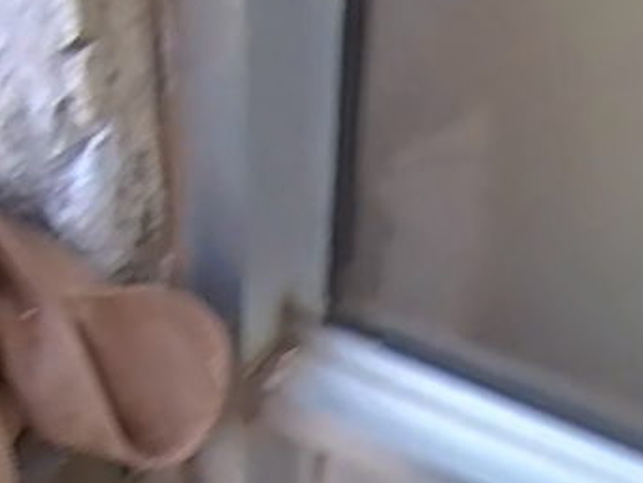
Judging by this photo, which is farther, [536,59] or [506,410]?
[536,59]

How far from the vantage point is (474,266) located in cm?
86.0

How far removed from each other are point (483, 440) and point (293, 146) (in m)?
0.12

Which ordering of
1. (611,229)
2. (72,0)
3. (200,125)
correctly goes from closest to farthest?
(72,0)
(200,125)
(611,229)

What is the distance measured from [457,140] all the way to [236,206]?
0.45 metres

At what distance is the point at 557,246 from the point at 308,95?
1.740 feet

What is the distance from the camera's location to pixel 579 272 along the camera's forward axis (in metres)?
0.86

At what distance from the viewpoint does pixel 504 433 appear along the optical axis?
1.303 ft

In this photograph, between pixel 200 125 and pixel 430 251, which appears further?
pixel 430 251

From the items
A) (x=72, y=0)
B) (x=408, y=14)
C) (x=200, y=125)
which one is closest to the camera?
(x=72, y=0)

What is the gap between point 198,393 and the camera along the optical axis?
382mm

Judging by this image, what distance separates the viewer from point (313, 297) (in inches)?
16.18

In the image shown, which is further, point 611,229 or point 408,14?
point 611,229

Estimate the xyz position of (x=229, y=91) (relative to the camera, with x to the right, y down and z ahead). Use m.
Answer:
(-0.028, -0.045, 0.359)

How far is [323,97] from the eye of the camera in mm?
356

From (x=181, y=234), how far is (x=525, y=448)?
5.24 inches

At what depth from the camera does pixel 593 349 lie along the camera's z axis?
0.88m

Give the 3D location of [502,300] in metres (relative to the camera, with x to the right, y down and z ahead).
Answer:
(0.130, 0.043, 0.872)

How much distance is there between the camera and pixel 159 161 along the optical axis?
1.231ft

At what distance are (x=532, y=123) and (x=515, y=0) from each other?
9.5cm

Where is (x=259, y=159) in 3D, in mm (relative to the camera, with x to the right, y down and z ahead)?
(-19, -25, 371)

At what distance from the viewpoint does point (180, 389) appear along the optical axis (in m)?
0.38

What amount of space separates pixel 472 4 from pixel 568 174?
0.500ft
